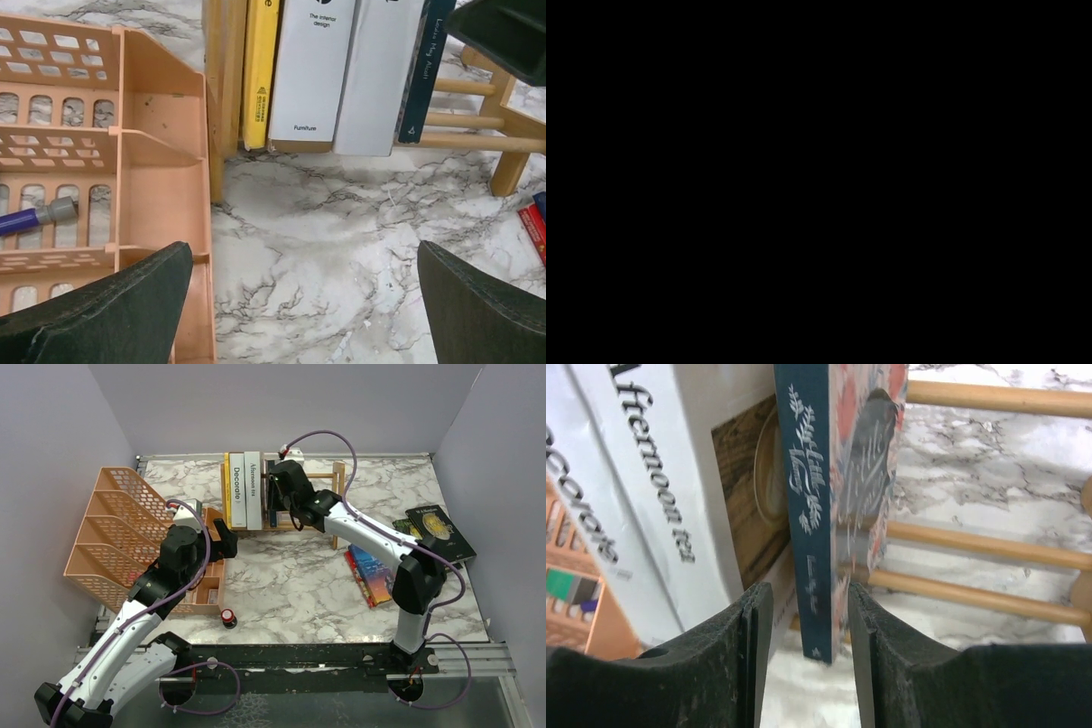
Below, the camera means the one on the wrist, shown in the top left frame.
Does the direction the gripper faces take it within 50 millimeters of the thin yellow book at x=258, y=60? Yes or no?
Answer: yes
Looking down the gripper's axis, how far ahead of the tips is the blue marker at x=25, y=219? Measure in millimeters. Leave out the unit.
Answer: 95
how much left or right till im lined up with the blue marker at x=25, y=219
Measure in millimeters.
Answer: 214 to the left
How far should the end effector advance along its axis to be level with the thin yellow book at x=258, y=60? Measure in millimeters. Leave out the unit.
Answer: 124
